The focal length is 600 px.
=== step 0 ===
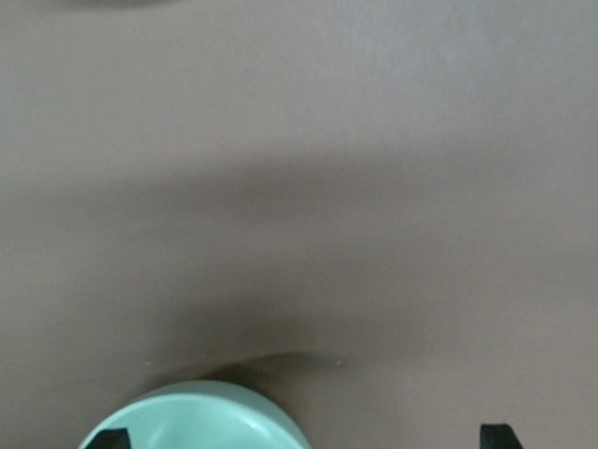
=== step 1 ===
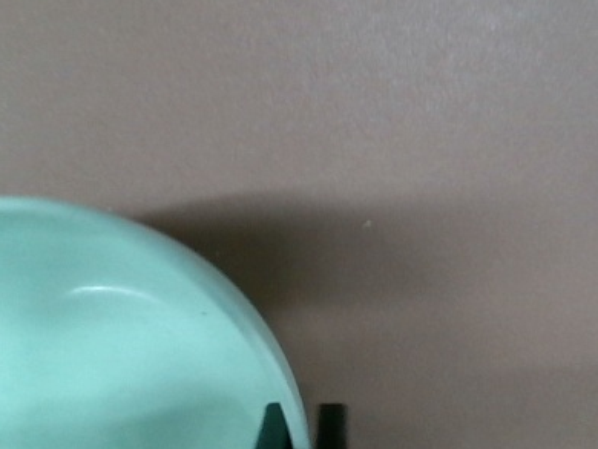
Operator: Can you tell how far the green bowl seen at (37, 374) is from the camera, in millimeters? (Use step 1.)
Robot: 179
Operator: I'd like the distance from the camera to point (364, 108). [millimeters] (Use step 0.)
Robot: 301
